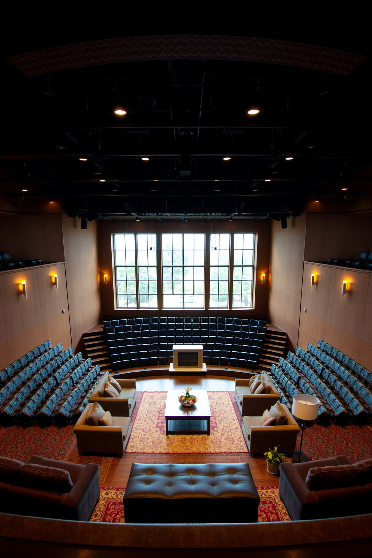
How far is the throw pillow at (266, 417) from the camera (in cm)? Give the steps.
Edges: (267, 409), (262, 425)
True span ≈ 34.1 cm
Apparent span = √((267 - 262)² + (425 - 409)²) = 17 px
Focal length ≈ 250 px
Distance = focal length × true span / apparent span = 250 × 34.1 / 17 = 501.5 cm
